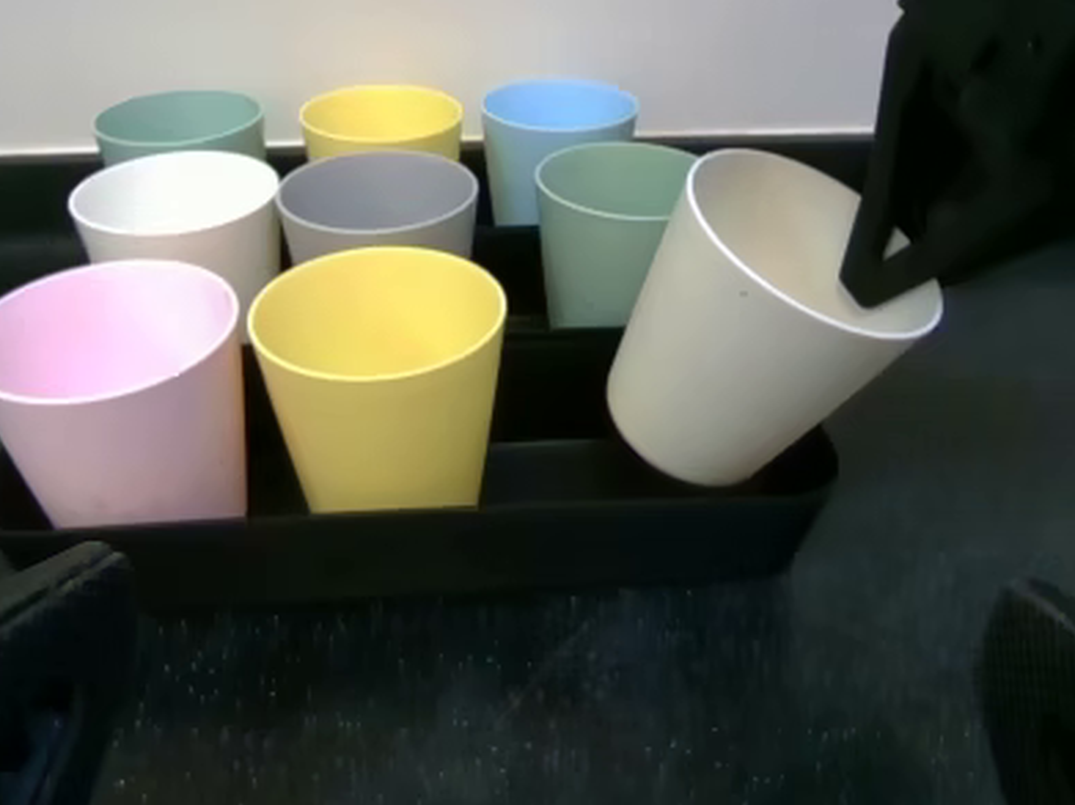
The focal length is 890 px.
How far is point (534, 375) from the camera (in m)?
0.329
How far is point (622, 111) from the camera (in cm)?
41.7
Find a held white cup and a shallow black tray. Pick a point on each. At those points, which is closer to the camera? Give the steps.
Held white cup: at (754, 331), depth ≈ 22.8 cm
Shallow black tray: at (507, 534), depth ≈ 26.3 cm
Comparison: 22.8 < 26.3
Closer to the camera: held white cup
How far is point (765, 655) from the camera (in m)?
0.265
